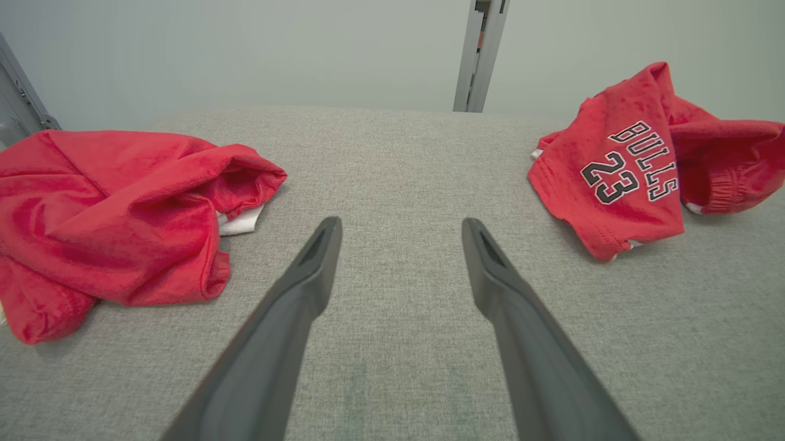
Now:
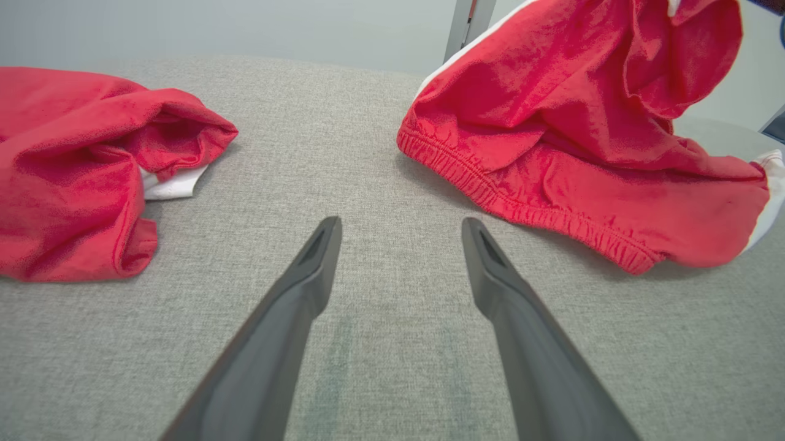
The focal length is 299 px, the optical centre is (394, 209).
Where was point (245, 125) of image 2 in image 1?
[290, 169]
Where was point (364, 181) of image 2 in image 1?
[394, 211]
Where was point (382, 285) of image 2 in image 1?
[417, 299]
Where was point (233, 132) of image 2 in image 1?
[283, 176]
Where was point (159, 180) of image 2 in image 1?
[228, 219]
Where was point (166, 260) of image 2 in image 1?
[238, 285]
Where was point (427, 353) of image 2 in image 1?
[459, 356]
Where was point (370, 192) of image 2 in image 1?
[400, 221]
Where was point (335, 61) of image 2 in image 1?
[355, 101]
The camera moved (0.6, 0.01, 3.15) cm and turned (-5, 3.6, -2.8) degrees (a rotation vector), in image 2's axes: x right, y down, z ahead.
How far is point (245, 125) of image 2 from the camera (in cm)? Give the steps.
Match in image 1: (290, 169)
Lens distortion: small
Without the rotation = (290, 169) rotated by (5, -3.6, 2.8) degrees = (269, 135)
Shift in x = 269 - 245 = 24 px
Pixels from centre = 269 - 394 = -125 px
Depth = (focal length · move right - pixels from centre · move ahead) / shift = (299 · 0.6 - (-125) · 3.15) / 24 = (179.4 - (-393.75)) / 24 = 573.15 / 24 = 23.9 cm
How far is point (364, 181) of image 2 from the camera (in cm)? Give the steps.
Match in image 1: (394, 211)
Lens distortion: small
Without the rotation = (394, 211) rotated by (5, -3.6, 2.8) degrees = (376, 184)
Shift in x = 376 - 364 = 12 px
Pixels from centre = 376 - 394 = -18 px
Depth = (focal length · move right - pixels from centre · move ahead) / shift = (299 · 0.6 - (-18) · 3.15) / 12 = (179.4 - (-56.7)) / 12 = 236.1 / 12 = 19.7 cm
